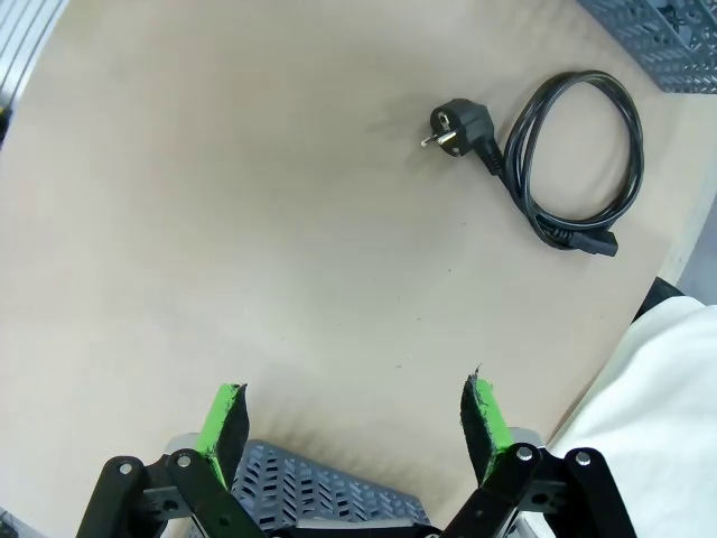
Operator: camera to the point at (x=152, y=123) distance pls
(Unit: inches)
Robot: 9.8 in.
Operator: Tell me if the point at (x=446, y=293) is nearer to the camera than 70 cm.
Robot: Yes.
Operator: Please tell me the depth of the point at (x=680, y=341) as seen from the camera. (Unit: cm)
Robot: 29.7 cm.
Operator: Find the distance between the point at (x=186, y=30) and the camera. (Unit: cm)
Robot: 23.5 cm.
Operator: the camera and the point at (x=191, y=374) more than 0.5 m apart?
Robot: No.
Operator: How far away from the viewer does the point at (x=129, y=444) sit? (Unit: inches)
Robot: 12.4 in.
